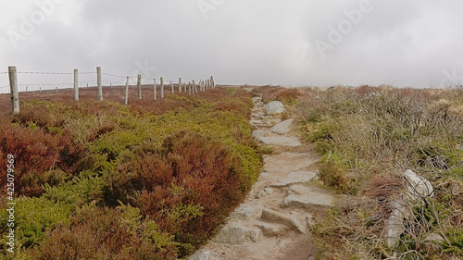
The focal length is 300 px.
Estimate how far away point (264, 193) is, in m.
5.75
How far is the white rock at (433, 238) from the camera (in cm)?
304.3
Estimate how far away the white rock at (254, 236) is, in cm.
418.0
